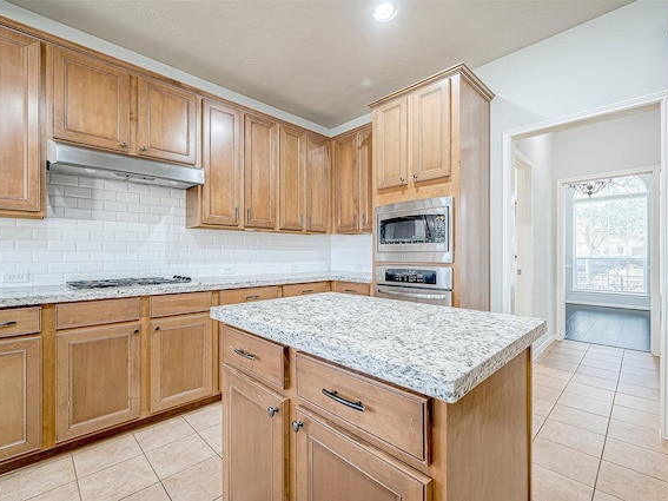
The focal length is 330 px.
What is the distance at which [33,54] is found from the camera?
198 centimetres

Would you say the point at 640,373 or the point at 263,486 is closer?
the point at 263,486

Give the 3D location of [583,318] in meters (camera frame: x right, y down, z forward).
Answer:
(4.23, 1.16, 5.82)

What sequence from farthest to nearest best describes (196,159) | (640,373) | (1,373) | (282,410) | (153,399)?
(640,373), (196,159), (153,399), (1,373), (282,410)

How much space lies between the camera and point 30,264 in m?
2.20

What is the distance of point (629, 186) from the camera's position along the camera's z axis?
22.2ft

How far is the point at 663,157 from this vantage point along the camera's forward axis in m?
2.13

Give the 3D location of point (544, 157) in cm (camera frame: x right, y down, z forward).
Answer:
(260, -115, 423)

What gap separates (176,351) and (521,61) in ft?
11.2

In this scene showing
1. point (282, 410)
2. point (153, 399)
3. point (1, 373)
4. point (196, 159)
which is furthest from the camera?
point (196, 159)

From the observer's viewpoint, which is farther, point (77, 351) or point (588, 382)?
point (588, 382)

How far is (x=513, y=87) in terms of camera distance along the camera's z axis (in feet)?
8.93

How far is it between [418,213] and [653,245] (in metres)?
3.22

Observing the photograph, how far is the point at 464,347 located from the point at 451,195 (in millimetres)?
1806

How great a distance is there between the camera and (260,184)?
10.6 ft

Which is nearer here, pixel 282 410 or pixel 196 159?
pixel 282 410

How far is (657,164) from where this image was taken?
373 cm

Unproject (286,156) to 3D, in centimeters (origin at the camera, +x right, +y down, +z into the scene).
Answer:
(-49, -97, 343)

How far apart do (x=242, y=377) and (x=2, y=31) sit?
2.45 meters

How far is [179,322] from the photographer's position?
2.36 meters

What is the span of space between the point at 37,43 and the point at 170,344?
207 centimetres

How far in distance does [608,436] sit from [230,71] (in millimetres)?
3863

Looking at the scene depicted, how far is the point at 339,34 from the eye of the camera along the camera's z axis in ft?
7.94
